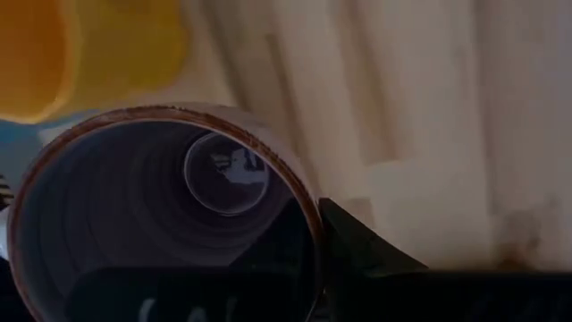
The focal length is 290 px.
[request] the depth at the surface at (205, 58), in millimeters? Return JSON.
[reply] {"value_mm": 207}
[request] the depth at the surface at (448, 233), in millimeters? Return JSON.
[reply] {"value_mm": 249}
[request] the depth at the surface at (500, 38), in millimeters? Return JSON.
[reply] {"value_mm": 199}
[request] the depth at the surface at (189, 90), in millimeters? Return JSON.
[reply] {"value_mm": 217}
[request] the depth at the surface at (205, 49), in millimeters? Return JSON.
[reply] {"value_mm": 205}
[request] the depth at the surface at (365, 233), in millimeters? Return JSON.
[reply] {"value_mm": 76}
